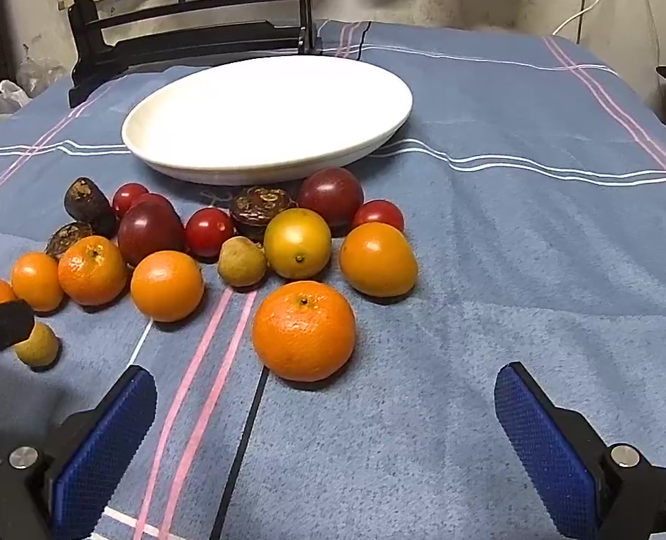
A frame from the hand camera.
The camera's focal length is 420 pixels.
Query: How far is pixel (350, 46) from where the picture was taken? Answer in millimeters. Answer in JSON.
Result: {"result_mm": 559}
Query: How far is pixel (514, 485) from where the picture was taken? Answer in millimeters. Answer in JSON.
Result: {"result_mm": 142}
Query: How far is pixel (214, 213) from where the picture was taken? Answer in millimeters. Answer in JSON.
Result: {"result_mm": 242}
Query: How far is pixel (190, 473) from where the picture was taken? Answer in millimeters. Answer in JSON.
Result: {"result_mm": 153}
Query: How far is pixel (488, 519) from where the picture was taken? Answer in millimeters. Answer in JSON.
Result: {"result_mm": 133}
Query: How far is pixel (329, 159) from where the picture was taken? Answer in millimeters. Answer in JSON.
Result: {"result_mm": 272}
